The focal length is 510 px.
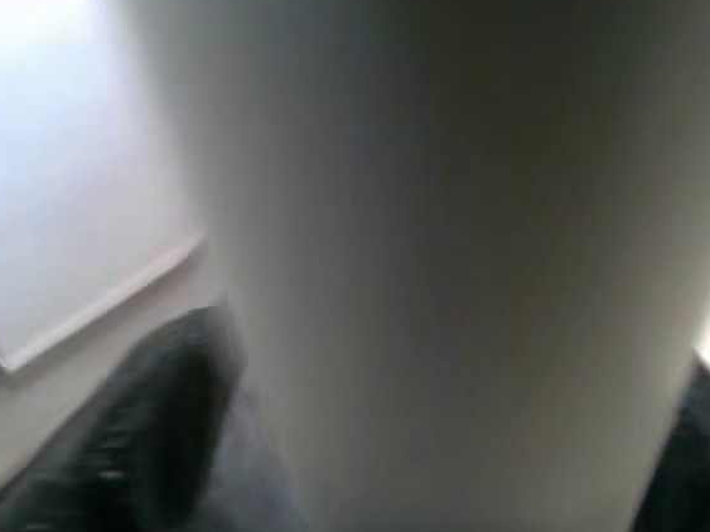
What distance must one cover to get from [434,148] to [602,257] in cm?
1.8

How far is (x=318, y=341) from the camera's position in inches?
2.11

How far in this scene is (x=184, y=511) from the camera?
0.242 feet

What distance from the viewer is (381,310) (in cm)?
4.8

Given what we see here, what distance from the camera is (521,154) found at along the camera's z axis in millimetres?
40

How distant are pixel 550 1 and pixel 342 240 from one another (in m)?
0.024

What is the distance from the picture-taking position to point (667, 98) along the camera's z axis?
0.039m

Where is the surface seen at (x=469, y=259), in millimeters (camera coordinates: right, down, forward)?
(10, -1, 43)

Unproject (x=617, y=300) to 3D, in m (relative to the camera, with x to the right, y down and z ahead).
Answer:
(0.024, 0.003, 0.047)

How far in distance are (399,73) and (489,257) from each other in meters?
0.017

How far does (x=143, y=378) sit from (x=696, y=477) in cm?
7.0

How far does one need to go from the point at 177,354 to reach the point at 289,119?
0.045 m

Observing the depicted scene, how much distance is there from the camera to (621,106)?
1.53 inches

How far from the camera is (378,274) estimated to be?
0.046 m

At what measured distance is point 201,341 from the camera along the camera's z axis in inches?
3.12

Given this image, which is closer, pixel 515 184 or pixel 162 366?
pixel 515 184

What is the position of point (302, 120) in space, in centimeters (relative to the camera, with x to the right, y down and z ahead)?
(-0.4, -1.2, 4.2)

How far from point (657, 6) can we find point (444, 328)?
2.9cm

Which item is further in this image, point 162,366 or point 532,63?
point 162,366

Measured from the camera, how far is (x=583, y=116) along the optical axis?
1.53 inches

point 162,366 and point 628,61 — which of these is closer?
point 628,61
